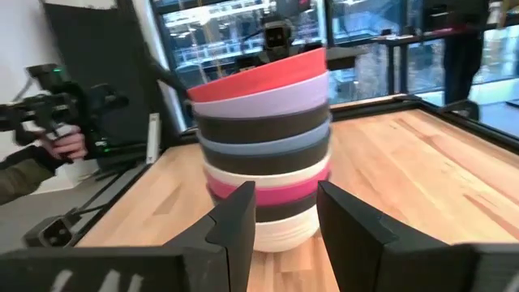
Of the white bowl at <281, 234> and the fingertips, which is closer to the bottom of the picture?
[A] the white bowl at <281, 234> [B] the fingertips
A
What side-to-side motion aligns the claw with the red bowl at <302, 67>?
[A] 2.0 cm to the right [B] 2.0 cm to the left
A
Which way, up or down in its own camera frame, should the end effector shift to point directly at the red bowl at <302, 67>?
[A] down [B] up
B
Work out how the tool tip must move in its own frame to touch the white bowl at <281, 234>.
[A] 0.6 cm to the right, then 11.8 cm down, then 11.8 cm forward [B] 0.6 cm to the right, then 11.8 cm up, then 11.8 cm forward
A
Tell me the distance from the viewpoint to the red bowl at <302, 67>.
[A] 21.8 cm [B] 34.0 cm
A
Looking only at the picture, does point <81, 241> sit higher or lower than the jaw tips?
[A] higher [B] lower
B
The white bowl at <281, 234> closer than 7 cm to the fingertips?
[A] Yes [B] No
B
